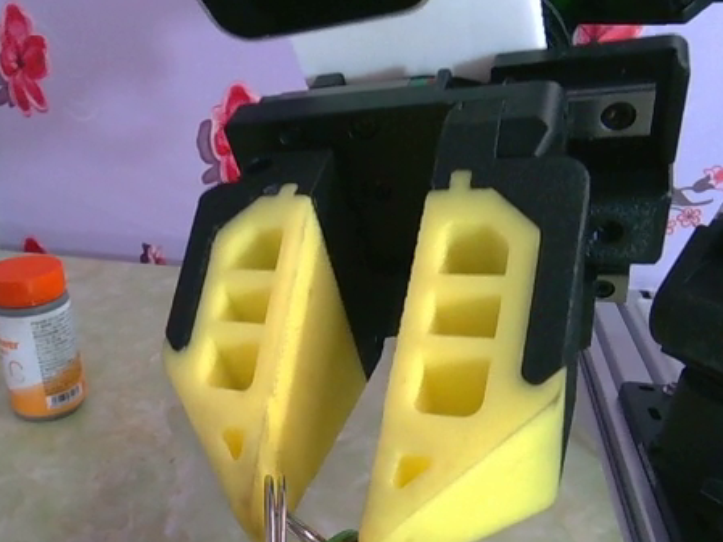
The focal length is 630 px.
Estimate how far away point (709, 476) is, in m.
0.354
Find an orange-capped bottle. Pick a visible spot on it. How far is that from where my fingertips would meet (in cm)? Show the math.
Where the fingertips would meet: pixel (276, 541), depth ≈ 9.5 cm
Orange-capped bottle: pixel (37, 336), depth ≈ 42.2 cm
Ahead = object depth - fingertip depth = 42.2 - 9.5 = 32.7 cm
Right of the fingertips ≈ -15.6 cm
Down from the fingertips ≈ -3.4 cm
Distance = sqrt(ahead^2 + right^2 + down^2) = sqrt(32.7^2 + (-15.6)^2 + (-3.4)^2) = 36.4 cm
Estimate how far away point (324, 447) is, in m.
0.134
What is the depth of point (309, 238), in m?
0.121
